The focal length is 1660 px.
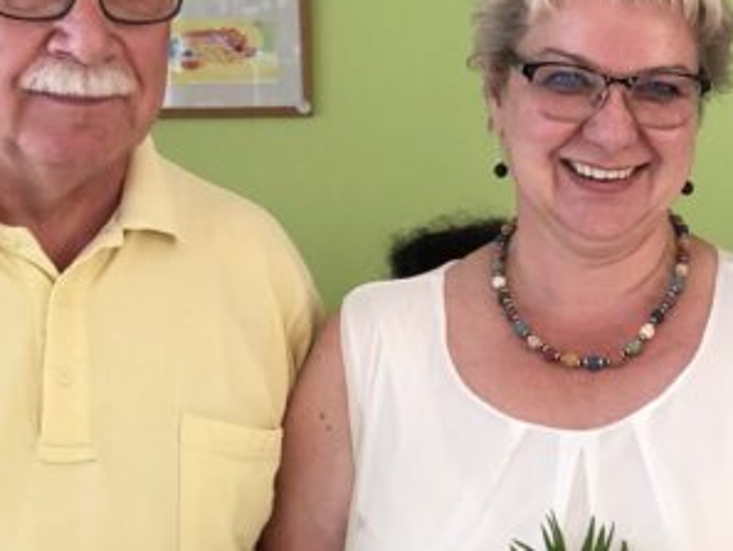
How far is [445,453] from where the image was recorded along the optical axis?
1603mm

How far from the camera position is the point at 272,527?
1.70 meters

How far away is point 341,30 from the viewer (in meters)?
4.31

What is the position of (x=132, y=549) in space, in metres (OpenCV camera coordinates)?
(-0.22, 0.26, 1.59)

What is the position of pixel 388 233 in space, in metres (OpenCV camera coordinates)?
(0.06, -0.11, 4.37)

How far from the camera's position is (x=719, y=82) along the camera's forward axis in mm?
1622

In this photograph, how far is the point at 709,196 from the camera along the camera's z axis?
14.0 feet

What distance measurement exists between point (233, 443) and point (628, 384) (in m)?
0.39

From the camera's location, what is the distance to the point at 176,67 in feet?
14.2

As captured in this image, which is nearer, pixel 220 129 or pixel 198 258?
pixel 198 258

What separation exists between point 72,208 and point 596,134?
1.69 feet

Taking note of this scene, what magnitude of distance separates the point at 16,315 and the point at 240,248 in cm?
24

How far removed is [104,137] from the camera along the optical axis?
160cm

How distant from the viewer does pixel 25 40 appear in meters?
1.57

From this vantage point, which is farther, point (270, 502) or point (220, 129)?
point (220, 129)

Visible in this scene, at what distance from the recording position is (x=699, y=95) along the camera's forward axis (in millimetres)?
1594

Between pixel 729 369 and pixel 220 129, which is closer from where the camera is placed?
pixel 729 369

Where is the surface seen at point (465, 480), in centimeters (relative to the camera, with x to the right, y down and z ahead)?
(10, 20, 159)

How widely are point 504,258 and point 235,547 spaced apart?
1.32 ft

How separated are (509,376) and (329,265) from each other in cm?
279

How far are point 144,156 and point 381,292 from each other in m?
0.27
